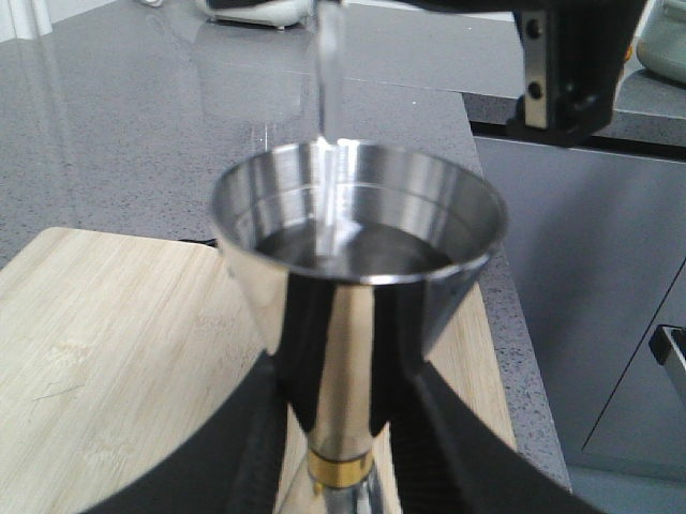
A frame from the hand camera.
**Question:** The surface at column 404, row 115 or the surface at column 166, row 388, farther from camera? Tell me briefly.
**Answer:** My answer is the surface at column 404, row 115.

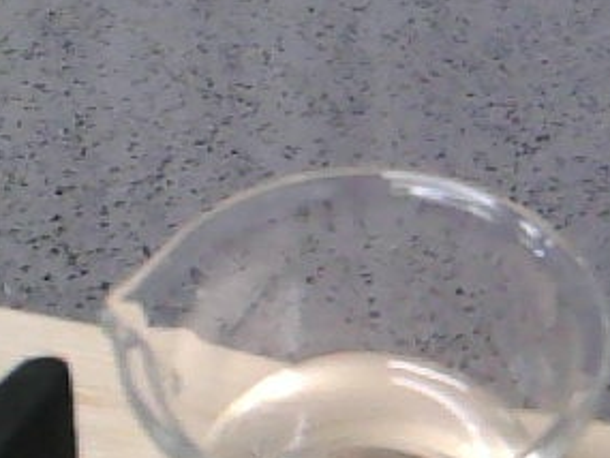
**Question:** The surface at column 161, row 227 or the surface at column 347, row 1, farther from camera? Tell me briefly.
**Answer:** My answer is the surface at column 347, row 1.

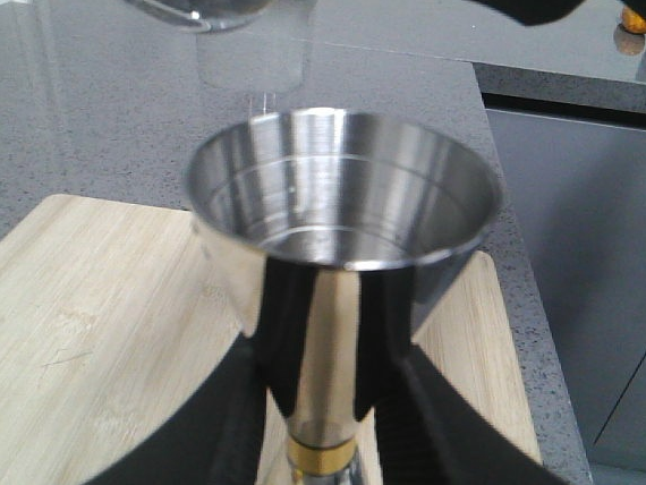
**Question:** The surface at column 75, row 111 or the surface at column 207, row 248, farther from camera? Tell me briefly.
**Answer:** My answer is the surface at column 75, row 111.

